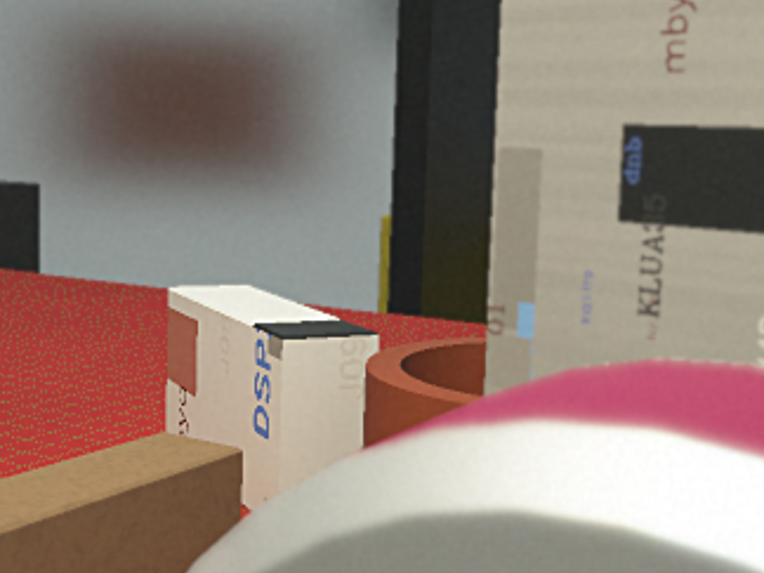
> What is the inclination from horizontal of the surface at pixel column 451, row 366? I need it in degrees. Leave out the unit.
90
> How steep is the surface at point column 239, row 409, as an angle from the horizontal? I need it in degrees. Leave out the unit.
90
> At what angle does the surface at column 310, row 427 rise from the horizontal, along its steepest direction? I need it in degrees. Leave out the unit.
90
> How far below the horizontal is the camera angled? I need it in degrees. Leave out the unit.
7
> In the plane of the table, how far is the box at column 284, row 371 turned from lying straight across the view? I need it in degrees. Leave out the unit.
63
